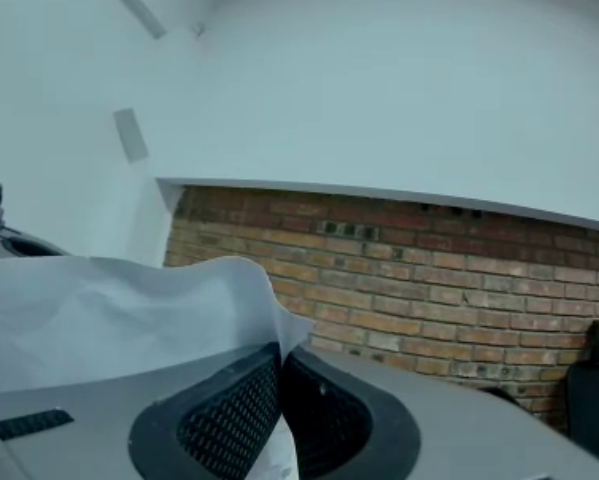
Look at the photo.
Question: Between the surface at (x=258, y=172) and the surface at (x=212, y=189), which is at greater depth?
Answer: surface at (x=212, y=189)

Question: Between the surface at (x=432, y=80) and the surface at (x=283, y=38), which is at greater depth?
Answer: surface at (x=283, y=38)

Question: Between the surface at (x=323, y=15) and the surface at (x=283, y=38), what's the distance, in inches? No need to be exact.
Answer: 9

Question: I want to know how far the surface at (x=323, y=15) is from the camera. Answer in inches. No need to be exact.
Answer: 34

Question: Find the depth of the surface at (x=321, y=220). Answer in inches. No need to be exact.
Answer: 34

